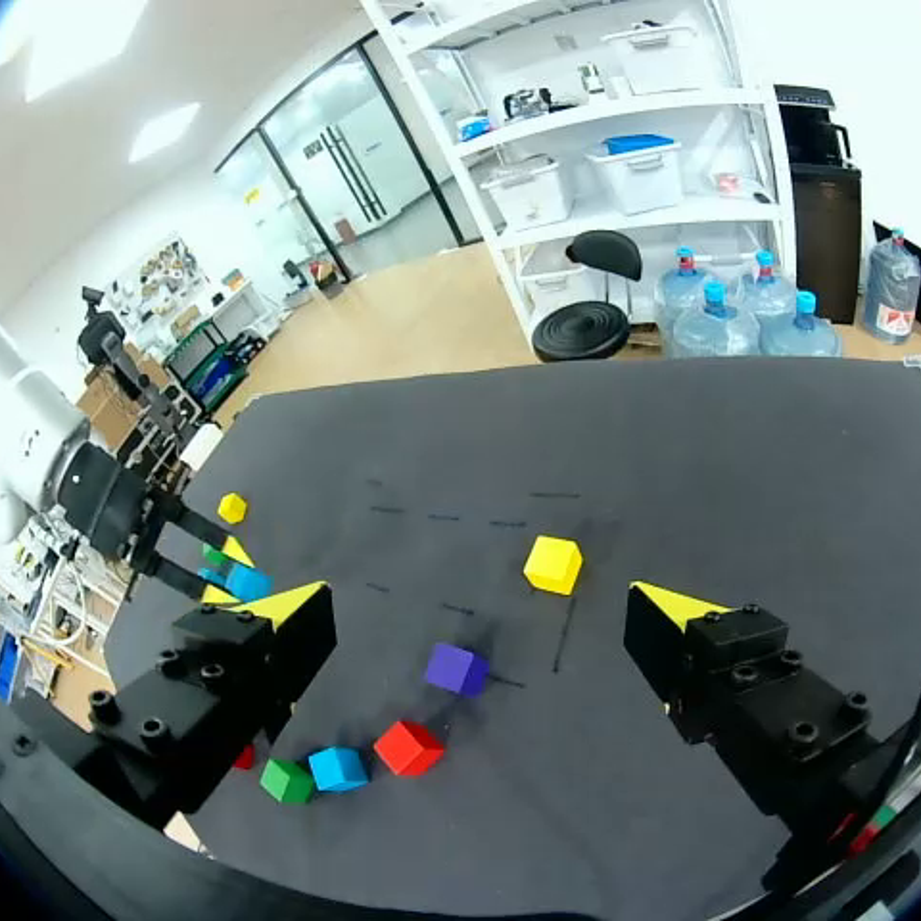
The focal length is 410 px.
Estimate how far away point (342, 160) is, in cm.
304.1
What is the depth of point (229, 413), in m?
3.230
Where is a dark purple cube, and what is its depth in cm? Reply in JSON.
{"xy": [453, 670], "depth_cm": 24.0}
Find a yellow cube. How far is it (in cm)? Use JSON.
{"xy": [555, 561], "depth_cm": 27.4}
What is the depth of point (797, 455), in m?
0.268
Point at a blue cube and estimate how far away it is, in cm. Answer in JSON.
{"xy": [338, 772], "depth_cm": 20.4}
